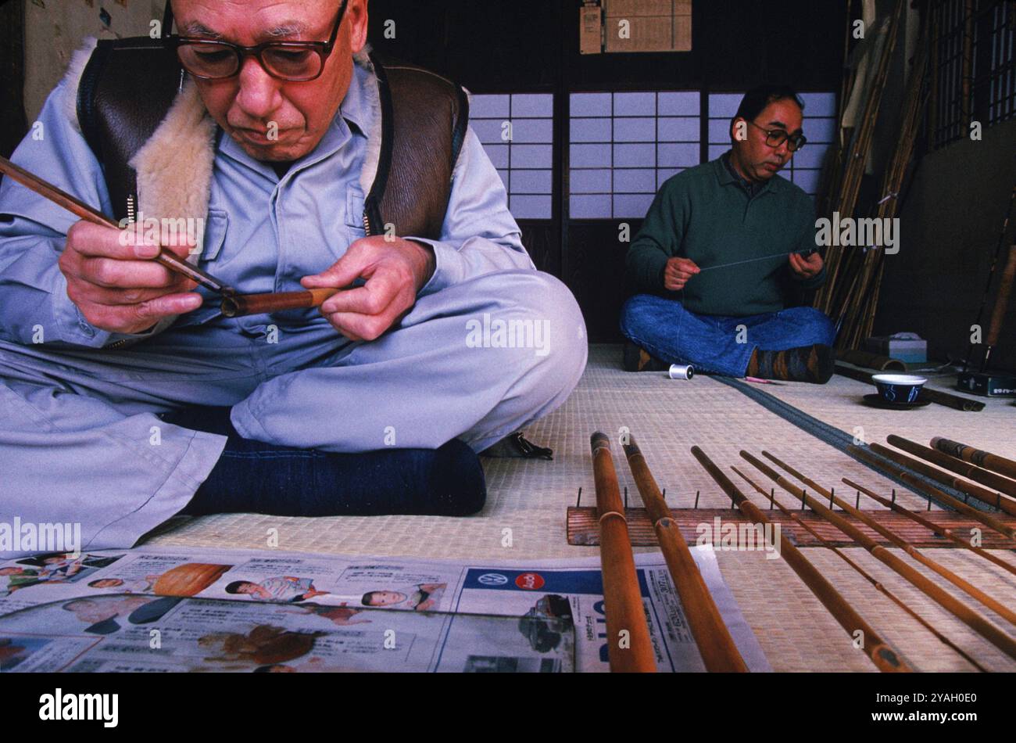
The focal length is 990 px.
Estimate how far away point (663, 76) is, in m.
3.901
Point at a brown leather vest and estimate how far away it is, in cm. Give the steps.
Pixel: (403, 152)
Edges: (77, 98), (458, 152)
Size in pixels = √((458 - 77)² + (152 - 98)²) = 385 px
Physical size ≈ 49.0 cm
Depth = focal length × physical size / size in pixels = 990 × 49.0 / 385 = 126.0 cm
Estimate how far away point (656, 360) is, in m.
2.770
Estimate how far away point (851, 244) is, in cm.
349.7
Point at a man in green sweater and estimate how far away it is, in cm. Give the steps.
Pixel: (732, 260)
Edges: (710, 372), (765, 85)
Size in pixels = √((765 - 710)² + (372 - 85)²) = 292 px
Physical size ≈ 81.6 cm
Depth = focal length × physical size / size in pixels = 990 × 81.6 / 292 = 276.7 cm
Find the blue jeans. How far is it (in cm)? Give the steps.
Pixel: (718, 332)
Edges: (620, 331), (834, 336)
Size in pixels = √((834 - 620)² + (336 - 331)²) = 214 px
Physical size ≈ 57.9 cm
Depth = focal length × physical size / size in pixels = 990 × 57.9 / 214 = 267.9 cm
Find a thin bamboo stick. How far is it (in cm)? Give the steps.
Pixel: (863, 574)
Edges: (732, 467), (986, 670)
Size in pixels = √((986 - 732)² + (670 - 467)²) = 325 px
Physical size ≈ 27.4 cm
Depth = focal length × physical size / size in pixels = 990 × 27.4 / 325 = 83.5 cm
